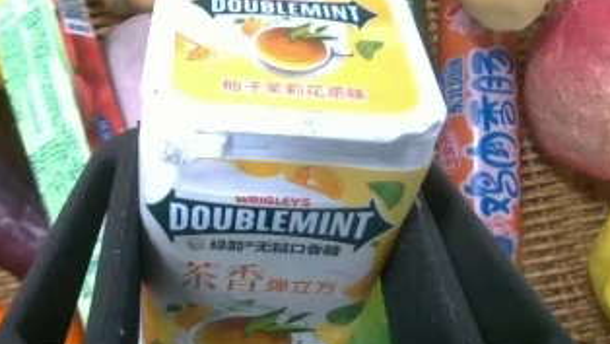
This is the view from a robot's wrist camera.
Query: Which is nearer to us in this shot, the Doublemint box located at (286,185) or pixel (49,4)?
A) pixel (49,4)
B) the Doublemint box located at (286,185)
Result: B
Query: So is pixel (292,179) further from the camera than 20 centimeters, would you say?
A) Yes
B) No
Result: B
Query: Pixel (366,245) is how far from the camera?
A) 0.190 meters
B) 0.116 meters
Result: B
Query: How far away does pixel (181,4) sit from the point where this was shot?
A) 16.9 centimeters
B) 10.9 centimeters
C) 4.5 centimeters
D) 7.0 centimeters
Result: B
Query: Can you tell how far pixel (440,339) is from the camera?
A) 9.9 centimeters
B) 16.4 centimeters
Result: A
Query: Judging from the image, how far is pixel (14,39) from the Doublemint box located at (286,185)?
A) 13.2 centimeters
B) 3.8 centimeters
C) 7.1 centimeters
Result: A
